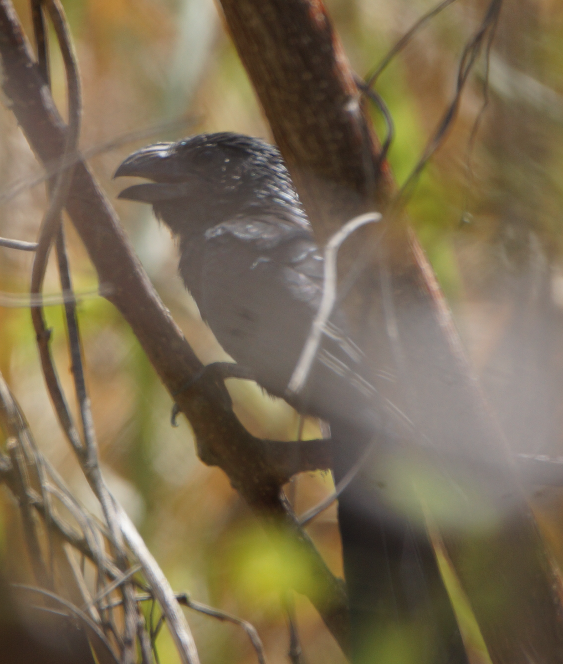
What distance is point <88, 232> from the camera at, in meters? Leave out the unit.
0.386
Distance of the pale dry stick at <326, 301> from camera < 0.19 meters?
No.
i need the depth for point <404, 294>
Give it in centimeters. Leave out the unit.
34.5
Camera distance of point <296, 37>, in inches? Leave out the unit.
12.8
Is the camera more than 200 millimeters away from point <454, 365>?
Yes.
